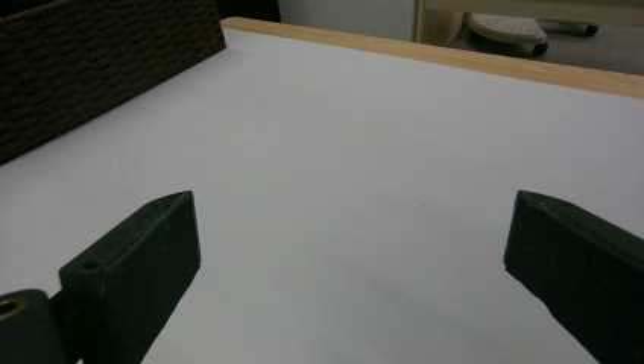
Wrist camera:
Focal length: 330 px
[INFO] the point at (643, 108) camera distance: 29.4 cm
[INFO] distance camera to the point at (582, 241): 7.0 cm
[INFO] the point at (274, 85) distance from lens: 41.3 cm
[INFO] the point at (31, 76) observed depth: 34.7 cm
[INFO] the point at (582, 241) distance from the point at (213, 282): 20.4 cm
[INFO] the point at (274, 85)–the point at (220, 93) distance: 6.8 cm
